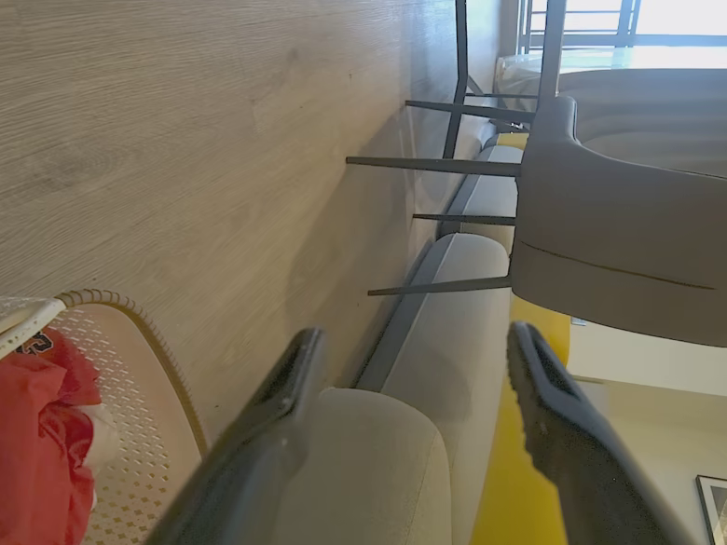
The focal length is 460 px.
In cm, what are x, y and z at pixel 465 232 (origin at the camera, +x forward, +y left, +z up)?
(196.9, -44.8, 18.0)

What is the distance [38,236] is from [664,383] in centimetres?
283.4

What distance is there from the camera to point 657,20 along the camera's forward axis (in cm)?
313.6

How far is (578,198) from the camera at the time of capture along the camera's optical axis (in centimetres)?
94.0

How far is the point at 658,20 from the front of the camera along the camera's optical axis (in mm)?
3133

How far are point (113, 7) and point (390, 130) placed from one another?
901 millimetres

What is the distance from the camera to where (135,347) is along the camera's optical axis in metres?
0.439

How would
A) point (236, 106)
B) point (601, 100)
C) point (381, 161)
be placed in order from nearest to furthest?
point (236, 106), point (381, 161), point (601, 100)

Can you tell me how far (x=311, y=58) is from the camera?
3.019 feet

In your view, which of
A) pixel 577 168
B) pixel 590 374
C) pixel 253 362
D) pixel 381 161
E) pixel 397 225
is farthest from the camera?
pixel 590 374

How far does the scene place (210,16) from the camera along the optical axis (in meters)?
0.669

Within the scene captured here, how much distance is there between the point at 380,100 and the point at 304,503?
1.025 meters

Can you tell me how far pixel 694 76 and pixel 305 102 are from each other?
339.2 centimetres

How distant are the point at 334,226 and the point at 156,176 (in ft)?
1.645

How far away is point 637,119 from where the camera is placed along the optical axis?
319.5 centimetres

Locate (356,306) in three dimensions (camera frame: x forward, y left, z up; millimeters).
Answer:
(1237, 17, -89)

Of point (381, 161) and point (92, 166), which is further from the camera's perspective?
point (381, 161)

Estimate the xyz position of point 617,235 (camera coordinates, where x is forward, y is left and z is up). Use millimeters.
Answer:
(907, -540, 81)

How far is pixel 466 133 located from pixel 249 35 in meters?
1.490

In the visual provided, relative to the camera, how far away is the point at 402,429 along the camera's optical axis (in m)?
0.728

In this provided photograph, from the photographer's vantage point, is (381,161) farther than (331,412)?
Yes

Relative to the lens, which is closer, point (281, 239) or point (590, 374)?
point (281, 239)

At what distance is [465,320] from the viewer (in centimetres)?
136.4
